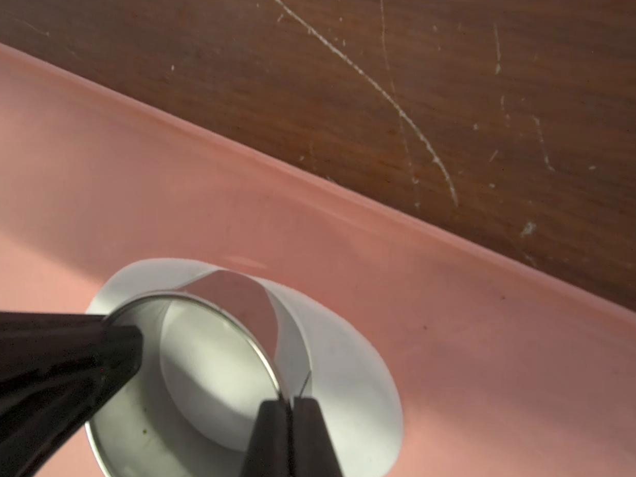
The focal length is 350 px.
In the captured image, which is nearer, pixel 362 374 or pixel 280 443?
pixel 280 443

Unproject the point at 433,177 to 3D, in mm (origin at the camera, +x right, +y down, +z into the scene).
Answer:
(42, -22, 137)

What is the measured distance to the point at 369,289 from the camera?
0.136 metres

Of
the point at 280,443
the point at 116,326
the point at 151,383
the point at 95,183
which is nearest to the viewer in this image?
the point at 280,443

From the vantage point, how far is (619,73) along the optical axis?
13.2cm

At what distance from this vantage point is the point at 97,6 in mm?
149

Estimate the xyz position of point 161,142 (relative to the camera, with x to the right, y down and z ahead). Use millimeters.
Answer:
(-70, -40, 144)

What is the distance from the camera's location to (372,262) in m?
0.136

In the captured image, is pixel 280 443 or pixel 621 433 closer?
pixel 280 443

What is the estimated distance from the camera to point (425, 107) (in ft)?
0.450

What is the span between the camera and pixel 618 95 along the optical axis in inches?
5.21

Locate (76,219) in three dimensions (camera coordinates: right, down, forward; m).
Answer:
(-0.113, -0.008, 0.147)

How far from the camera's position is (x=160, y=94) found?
14.5 cm

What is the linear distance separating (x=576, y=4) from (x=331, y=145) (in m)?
0.096

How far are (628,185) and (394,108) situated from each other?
8.1cm

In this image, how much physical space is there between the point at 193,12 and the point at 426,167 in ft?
0.389

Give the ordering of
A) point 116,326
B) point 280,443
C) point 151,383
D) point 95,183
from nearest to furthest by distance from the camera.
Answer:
point 280,443 → point 116,326 → point 151,383 → point 95,183

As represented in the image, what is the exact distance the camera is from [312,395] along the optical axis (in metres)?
0.135

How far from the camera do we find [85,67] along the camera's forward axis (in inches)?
5.85

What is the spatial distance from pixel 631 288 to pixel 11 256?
253mm

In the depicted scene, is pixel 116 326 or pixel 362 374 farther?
pixel 362 374

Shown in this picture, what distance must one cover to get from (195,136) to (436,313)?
0.116m

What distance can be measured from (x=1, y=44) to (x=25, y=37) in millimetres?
11
